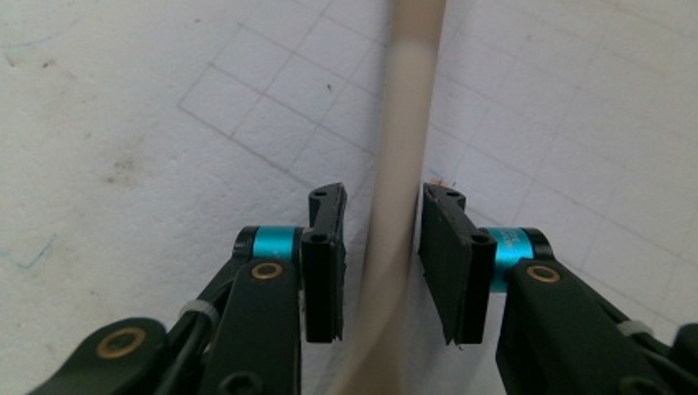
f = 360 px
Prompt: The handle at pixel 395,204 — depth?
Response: Looks like 3.7 inches.

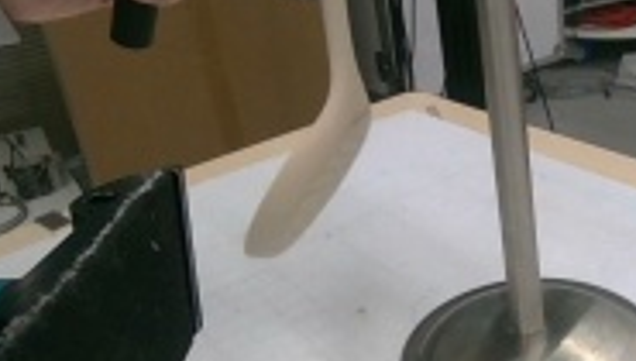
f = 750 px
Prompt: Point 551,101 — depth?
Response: Looks like 111.7 inches.

